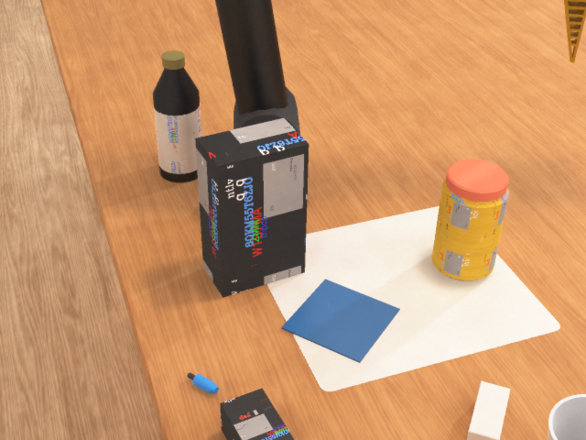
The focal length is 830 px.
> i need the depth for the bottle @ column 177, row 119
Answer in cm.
111.1cm
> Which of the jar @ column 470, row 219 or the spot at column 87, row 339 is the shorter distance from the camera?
the jar @ column 470, row 219
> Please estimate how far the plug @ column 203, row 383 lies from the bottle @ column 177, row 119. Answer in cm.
40.1cm
